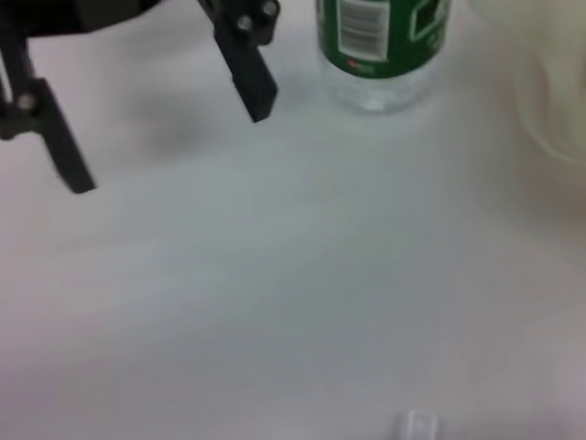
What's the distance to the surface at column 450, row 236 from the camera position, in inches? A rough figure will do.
Close to 9 in.
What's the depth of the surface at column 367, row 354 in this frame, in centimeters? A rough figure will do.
22 cm, roughly.
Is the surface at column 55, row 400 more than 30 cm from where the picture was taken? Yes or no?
No
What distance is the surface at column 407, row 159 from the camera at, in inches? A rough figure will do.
The depth is 10 in.
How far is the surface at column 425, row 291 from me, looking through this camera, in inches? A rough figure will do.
It's roughly 9 in from the lens.
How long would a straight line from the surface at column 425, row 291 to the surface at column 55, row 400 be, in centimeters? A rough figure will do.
Looks like 16 cm.
